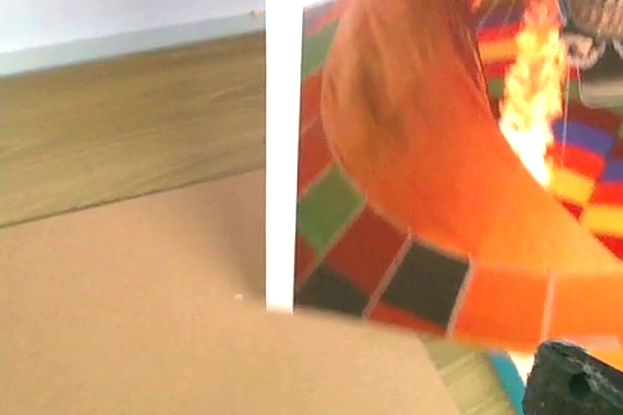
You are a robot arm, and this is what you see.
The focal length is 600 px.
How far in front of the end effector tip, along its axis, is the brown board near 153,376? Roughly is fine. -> 7 inches
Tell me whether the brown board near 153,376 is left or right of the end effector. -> left
